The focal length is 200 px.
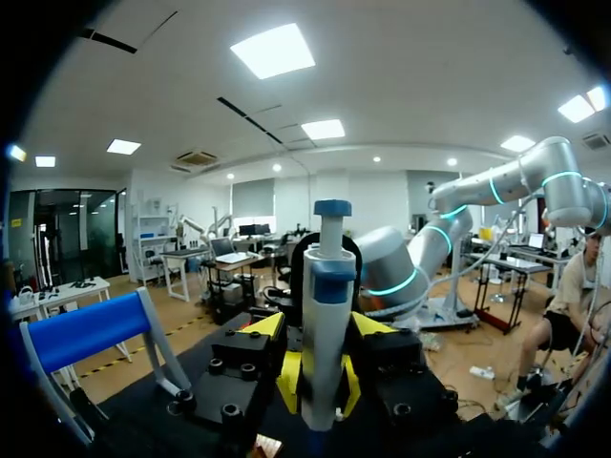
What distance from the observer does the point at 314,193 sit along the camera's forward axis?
5469mm

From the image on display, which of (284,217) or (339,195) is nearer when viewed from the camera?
(339,195)

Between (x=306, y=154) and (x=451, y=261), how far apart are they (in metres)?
4.139

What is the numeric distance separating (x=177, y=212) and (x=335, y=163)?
4.074 meters

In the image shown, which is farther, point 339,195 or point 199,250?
point 339,195

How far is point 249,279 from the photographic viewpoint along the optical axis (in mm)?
2769

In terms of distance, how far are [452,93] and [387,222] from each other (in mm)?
3794

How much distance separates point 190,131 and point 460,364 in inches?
166.70

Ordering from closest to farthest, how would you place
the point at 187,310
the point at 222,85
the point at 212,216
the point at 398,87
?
the point at 222,85 → the point at 398,87 → the point at 187,310 → the point at 212,216

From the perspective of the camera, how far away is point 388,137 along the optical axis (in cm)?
311.3

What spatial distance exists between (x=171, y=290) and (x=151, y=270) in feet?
3.982

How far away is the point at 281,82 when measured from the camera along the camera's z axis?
5.354 ft

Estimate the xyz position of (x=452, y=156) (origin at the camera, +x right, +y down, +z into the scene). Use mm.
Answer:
(2838, -1722, 3257)

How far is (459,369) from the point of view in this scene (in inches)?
40.79

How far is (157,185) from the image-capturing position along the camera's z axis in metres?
3.629

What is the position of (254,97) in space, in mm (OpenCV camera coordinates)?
(-707, -1636, 1856)

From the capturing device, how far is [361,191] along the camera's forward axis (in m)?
5.104

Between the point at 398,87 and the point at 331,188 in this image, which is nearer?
the point at 398,87

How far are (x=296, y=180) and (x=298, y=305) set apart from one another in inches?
221.30

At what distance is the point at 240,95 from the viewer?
1.765 meters

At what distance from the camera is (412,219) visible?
488.8cm

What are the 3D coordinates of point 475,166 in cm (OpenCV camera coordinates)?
(396.9, -179.0, 361.0)

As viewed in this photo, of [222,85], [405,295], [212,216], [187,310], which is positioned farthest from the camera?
[212,216]
